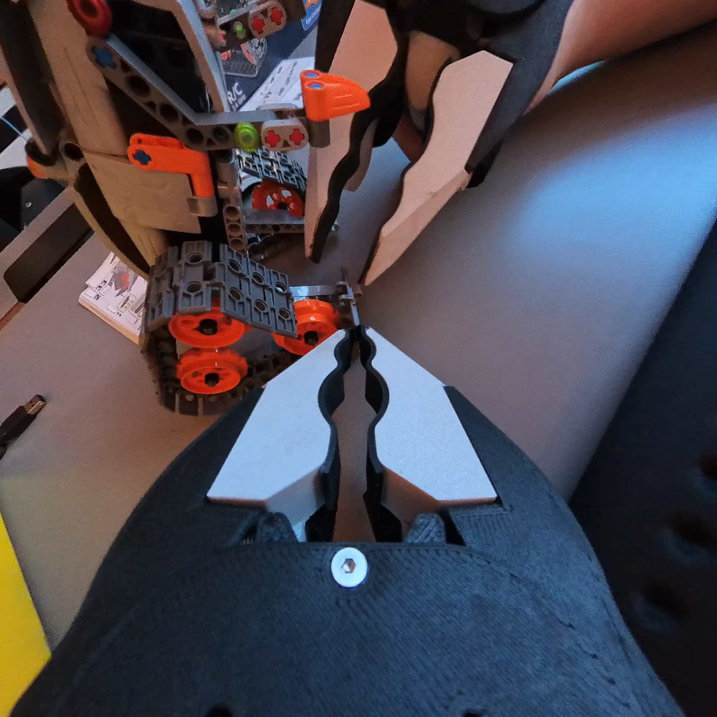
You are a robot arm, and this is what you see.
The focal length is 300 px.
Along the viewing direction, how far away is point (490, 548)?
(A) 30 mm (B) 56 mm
B
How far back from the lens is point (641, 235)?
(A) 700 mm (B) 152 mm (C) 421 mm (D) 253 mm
B
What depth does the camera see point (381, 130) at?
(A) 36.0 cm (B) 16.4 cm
B
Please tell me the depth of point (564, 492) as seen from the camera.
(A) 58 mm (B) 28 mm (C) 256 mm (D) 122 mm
D
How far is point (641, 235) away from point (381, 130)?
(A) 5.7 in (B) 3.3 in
A
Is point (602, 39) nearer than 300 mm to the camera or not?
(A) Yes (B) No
A
